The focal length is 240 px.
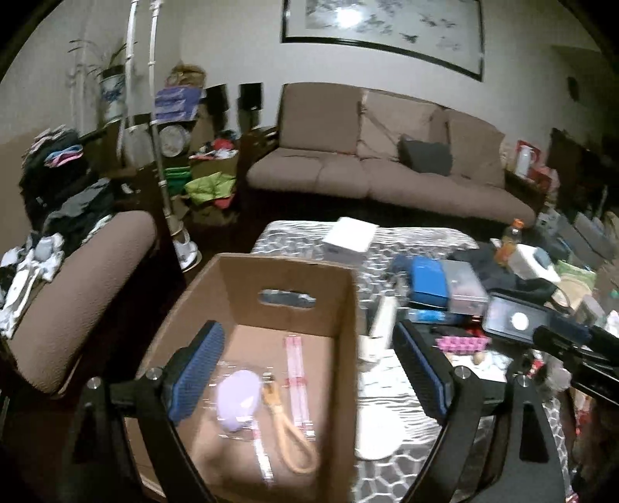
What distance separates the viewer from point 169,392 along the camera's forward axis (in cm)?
6.2

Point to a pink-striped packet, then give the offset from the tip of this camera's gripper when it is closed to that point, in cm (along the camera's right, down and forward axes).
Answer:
(296, 372), offset (-1.7, 13.2, 19.8)

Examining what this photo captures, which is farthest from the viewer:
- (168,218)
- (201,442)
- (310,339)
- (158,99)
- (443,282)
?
(158,99)

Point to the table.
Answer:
(387,476)

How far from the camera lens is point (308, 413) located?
27.9 centimetres

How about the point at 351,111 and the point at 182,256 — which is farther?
the point at 351,111

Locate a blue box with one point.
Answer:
[428,281]

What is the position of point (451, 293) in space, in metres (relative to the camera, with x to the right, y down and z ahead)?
(0.265, 0.064, 0.386)

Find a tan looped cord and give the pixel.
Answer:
[294,445]

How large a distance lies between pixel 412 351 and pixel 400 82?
204.0 cm

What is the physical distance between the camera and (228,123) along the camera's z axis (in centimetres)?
169.3

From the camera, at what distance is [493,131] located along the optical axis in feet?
4.184

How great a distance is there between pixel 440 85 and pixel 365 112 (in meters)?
0.817

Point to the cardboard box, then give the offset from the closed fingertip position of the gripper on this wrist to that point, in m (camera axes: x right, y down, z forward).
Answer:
(286,279), offset (-0.029, -0.008, 0.197)

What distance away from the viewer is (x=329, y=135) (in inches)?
58.20

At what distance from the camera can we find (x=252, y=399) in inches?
10.56

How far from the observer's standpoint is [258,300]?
1.174ft

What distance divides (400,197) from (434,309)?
0.853 m

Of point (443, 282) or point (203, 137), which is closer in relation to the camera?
point (443, 282)

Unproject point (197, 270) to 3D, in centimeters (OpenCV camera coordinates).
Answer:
(-58.3, 5.6, 116.0)

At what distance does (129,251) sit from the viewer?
24.12 inches

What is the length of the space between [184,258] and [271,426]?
3.639 feet
